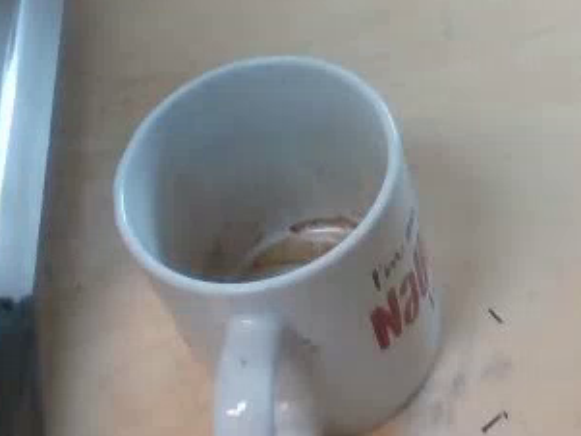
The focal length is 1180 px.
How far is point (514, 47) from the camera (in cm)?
46.6
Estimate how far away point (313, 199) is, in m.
0.397
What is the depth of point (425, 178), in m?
0.433
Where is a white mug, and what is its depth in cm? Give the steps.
Position in the image: (269, 153)
Endpoints: (214, 72), (361, 431)
Apparent size = √((361 - 214)² + (431 - 72)²) = 388 px
Physical size ≈ 12.0 cm
Depth = focal length × physical size / apparent size = 1180 × 12.0 / 388 = 36.5 cm
